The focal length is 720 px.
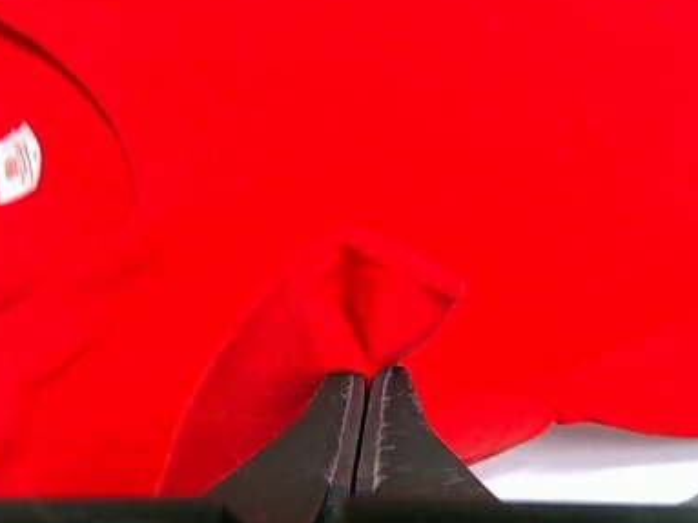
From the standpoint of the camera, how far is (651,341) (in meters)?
0.413

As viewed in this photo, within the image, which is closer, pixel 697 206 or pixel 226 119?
pixel 226 119

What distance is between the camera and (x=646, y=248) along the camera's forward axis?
1.468 feet

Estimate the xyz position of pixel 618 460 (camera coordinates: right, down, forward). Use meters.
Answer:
(0.159, 0.117, 0.405)

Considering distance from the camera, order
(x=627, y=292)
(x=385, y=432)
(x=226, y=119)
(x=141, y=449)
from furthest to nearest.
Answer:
1. (x=627, y=292)
2. (x=226, y=119)
3. (x=141, y=449)
4. (x=385, y=432)

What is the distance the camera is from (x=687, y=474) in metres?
0.425

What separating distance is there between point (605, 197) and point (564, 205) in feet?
0.116

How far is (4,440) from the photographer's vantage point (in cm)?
28.5

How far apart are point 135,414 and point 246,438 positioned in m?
0.166

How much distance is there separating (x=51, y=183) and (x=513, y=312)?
0.240 m

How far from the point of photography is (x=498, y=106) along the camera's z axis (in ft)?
1.389

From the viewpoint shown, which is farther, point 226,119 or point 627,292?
point 627,292

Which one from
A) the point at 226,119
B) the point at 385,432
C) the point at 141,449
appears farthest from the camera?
the point at 226,119

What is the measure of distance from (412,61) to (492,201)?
0.091 m

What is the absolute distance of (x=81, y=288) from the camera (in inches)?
12.10

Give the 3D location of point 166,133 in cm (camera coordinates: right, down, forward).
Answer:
(-8.3, -5.8, 34.0)

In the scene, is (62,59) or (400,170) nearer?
(62,59)

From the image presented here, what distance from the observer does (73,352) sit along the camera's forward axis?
0.302 metres

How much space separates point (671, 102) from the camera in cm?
48.8

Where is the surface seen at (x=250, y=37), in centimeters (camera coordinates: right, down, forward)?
(-4.9, -11.2, 36.9)

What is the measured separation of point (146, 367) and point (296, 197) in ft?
0.357

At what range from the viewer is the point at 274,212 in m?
0.352

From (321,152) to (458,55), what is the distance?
11.3 centimetres
